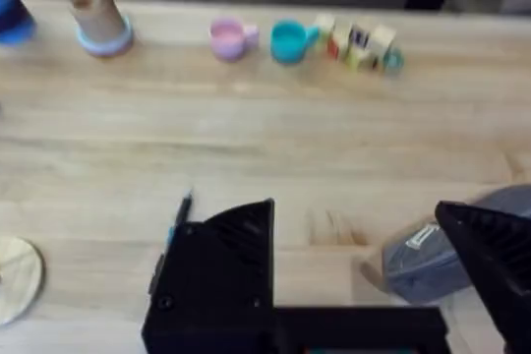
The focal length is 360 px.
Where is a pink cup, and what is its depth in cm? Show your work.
Location: (233, 35)
Endpoints: (210, 39), (258, 39)
Span in pixels = 258 - 210 = 48 px
Actual span ~ 7.1 cm
Distance = focal length * actual span / span in pixels = 360 * 7.1 / 48 = 53.2 cm
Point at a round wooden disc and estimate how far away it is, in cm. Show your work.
Location: (6, 256)
Endpoints: (3, 238), (3, 324)
Span in pixels = 324 - 238 = 86 px
Actual span ~ 9.6 cm
Distance = focal length * actual span / span in pixels = 360 * 9.6 / 86 = 40.2 cm
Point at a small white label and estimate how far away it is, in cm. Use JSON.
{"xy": [428, 229], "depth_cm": 39.7}
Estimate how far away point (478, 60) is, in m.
0.574
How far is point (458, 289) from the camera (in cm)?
40.5
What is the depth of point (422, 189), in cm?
47.7
